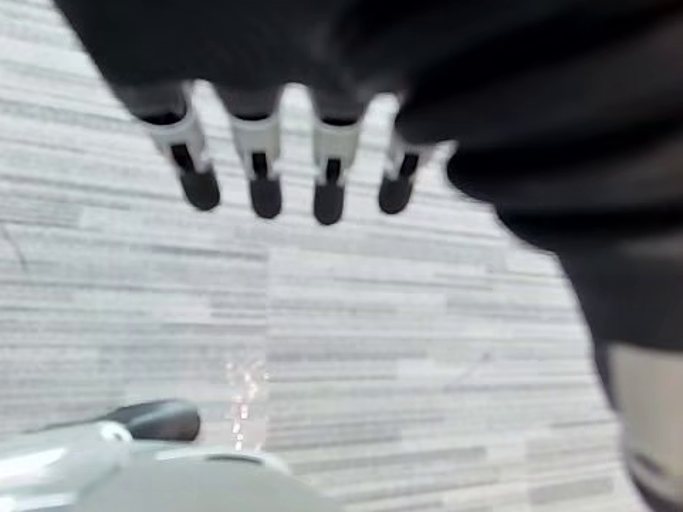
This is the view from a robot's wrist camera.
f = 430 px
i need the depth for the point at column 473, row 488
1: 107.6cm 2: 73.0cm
2
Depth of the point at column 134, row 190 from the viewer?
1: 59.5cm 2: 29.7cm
1
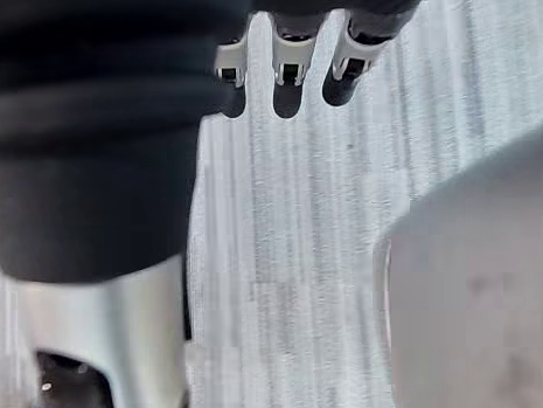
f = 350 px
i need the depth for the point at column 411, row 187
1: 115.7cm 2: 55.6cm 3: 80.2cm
2
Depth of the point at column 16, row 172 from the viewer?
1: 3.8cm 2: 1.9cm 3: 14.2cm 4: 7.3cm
1
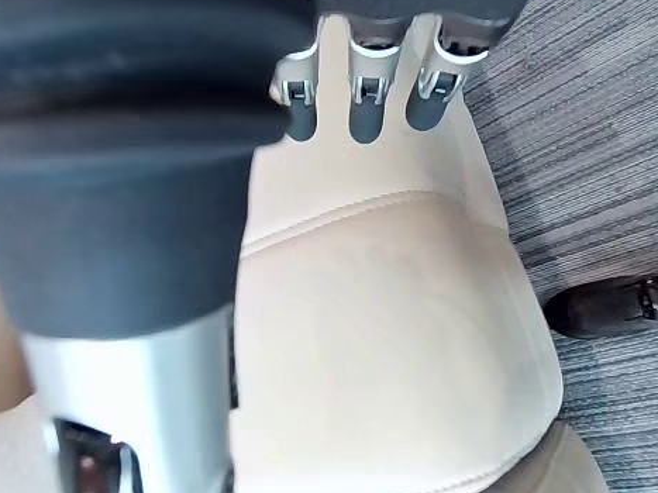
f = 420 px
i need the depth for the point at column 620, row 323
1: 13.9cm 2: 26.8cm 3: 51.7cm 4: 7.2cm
3
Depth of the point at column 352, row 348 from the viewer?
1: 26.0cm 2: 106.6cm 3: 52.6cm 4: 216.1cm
1
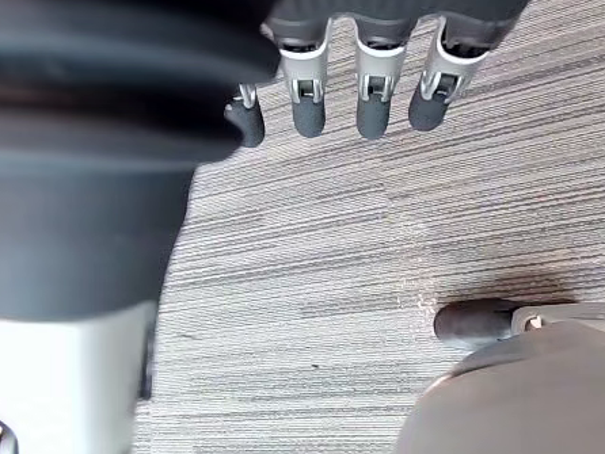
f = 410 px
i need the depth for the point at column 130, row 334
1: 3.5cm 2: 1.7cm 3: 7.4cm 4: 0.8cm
3
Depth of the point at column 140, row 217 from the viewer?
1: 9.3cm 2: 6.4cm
2
